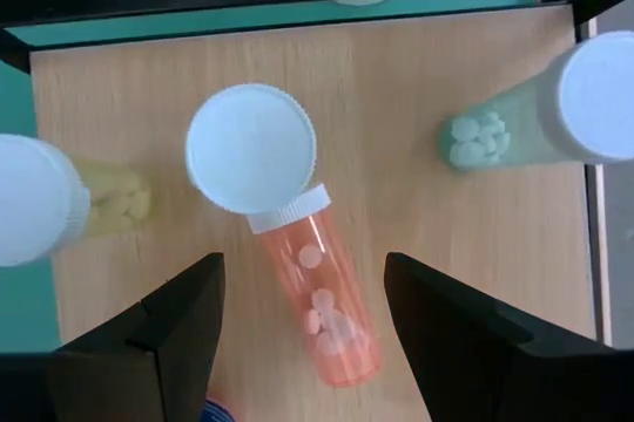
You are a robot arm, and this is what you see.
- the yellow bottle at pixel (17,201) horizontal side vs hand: left
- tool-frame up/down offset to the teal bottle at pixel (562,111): 0.047 metres up
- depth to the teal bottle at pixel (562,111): 0.078 metres
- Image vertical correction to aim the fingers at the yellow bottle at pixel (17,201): up
